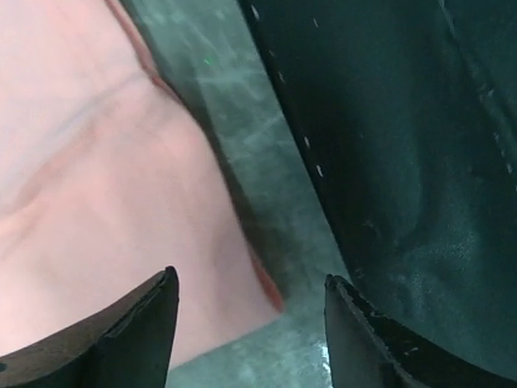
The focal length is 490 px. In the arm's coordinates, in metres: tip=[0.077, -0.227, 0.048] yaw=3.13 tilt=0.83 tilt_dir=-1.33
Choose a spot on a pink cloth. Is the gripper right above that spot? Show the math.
Pink cloth: at (46, 177)
Going straight down, the gripper lands at: (282, 263)
Gap right in the image ≈ -0.107 m
Gap up in the image ≈ 0.032 m
Image right, in the arm's axes = (cos(yaw), sin(yaw)) = (cos(3.13), sin(3.13)) = (-1.000, 0.012)
Image up, in the arm's axes = (-sin(yaw), cos(yaw)) = (-0.012, -1.000)
Move = gap right × image right + gap up × image up = -0.107 × (-1.000, 0.012) + 0.032 × (-0.012, -1.000) = (0.107, -0.033) m
Target = tip + move = (0.077, -0.227) + (0.107, -0.033) = (0.184, -0.260) m
Length of the move = √(0.107² + (-0.033)²) = 0.112 m
Lined up (within 0.02 m)? 0.112 ≥ 0.02, so no
